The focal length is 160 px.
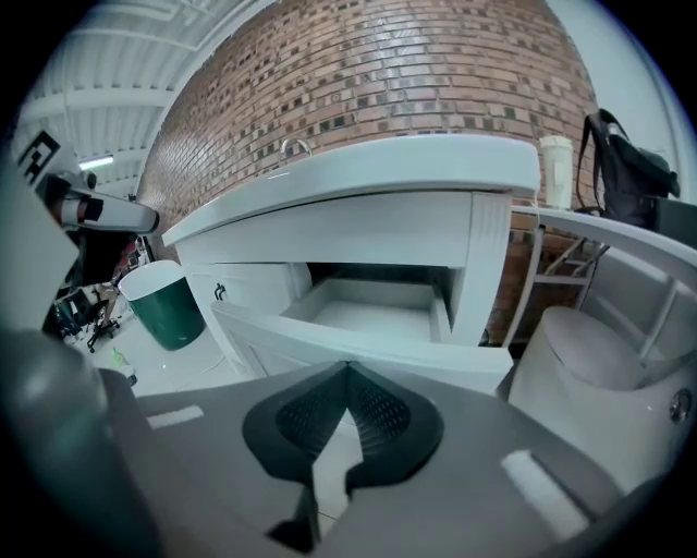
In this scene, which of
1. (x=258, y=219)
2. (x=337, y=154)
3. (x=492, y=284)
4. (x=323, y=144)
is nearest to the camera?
(x=337, y=154)

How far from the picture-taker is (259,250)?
288 millimetres

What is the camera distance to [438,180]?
0.132 metres

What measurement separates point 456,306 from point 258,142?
1095 millimetres

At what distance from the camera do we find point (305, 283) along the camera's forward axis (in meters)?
0.338

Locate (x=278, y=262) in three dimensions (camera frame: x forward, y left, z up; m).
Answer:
(0.288, 0.133, 0.031)

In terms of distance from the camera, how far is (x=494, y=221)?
146 mm

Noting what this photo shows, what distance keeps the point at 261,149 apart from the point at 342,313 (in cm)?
93.5

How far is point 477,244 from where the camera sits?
16.4 centimetres

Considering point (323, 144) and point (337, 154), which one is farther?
point (323, 144)

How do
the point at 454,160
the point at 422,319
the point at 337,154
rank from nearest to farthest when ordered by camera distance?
the point at 454,160 < the point at 337,154 < the point at 422,319

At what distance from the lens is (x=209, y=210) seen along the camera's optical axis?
0.261m

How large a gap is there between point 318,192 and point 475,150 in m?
0.168

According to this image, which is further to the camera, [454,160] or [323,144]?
[323,144]

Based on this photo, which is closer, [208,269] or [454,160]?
[454,160]

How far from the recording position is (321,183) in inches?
6.72

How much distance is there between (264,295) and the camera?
1.133 feet

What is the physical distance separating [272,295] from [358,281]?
18.8 cm

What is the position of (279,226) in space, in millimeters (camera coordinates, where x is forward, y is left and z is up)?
(248, 115, 86)

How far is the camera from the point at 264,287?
1.093 feet

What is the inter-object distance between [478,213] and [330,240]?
189 mm

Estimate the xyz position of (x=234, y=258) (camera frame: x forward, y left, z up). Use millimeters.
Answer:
(331, 266, 46)

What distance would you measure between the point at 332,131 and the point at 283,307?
0.715m
